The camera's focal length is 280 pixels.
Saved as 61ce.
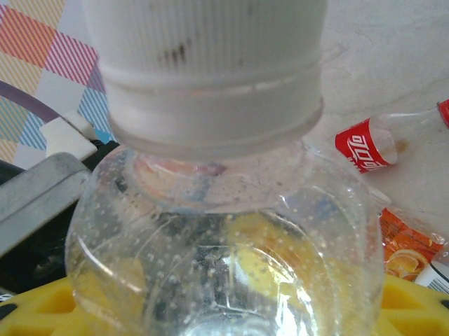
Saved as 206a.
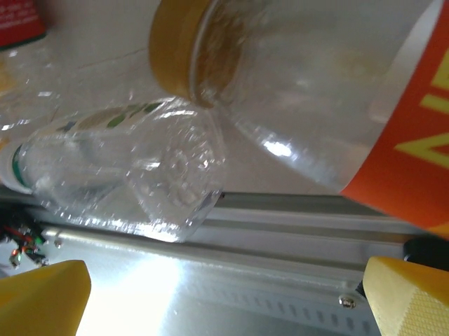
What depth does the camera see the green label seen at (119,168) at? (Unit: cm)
Approx. 12.2 cm
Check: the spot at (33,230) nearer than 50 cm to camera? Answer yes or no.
Yes
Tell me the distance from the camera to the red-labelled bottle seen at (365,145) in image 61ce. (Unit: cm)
Approx. 31.7 cm
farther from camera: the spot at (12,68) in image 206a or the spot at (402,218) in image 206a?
The spot at (12,68) in image 206a
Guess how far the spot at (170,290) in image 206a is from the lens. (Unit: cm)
Approx. 31.5 cm
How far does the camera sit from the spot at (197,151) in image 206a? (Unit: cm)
Approx. 13.1 cm
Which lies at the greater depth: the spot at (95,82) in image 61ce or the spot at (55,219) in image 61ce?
The spot at (95,82) in image 61ce
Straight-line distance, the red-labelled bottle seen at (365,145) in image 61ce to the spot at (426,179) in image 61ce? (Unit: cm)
Approx. 7.6 cm
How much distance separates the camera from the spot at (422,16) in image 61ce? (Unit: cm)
Approx. 36.7 cm
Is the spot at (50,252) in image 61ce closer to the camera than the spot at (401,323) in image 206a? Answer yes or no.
No
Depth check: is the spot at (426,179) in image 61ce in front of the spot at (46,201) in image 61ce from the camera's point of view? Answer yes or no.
No
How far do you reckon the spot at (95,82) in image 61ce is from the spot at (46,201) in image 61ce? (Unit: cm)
Approx. 63.8 cm
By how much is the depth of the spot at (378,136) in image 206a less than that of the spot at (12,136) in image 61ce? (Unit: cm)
49.7 cm
